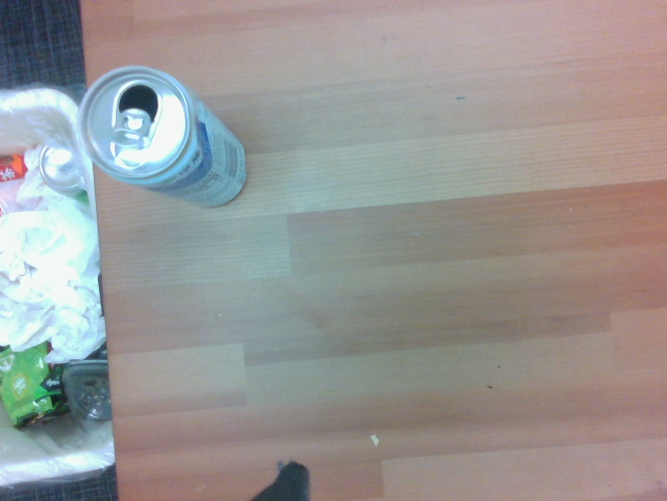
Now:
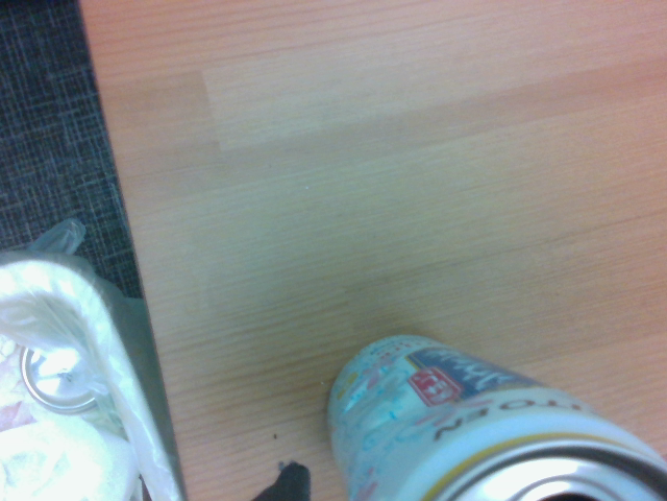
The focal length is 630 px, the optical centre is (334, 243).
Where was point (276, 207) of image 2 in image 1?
[159, 54]
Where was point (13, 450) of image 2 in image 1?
[32, 224]
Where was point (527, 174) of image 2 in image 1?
[295, 54]
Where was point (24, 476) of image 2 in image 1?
[36, 241]
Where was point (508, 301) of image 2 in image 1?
[274, 119]
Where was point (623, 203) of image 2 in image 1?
[345, 76]
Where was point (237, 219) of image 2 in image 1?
[138, 58]
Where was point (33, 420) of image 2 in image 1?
[47, 209]
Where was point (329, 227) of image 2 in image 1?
[185, 68]
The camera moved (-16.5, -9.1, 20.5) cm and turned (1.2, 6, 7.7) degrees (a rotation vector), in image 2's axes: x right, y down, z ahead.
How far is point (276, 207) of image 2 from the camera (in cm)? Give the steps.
Match in image 1: (159, 54)
Lens distortion: small
Without the rotation = (159, 54) rotated by (-1.2, -6, -7.7) degrees = (63, 92)
Disparity in x = 63 - 276 = -213 px
Pixels from centre = 63 - 334 = -271 px
Depth = (focal length * move right - pixels from centre * move ahead) / disparity = (630 * (-16.5) - (-271) * 20.5) / (-213) = (-10395 - (-5555.5)) / (-213) = -4839.5 / (-213) = 22.7 cm
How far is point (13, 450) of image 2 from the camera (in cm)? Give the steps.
Match in image 1: (32, 224)
Lens distortion: small
Without the rotation = (32, 224) rotated by (-1.2, -6, -7.7) degrees = (-53, 284)
Disparity in y = 284 - 450 = -166 px
Pixels from centre = 284 - 243 = 41 px
Depth = (focal length * move down - pixels from centre * move ahead) / disparity = (630 * (-9.1) - 41 * 20.5) / (-166) = (-5733 - 840.5) / (-166) = -6573.5 / (-166) = 39.6 cm
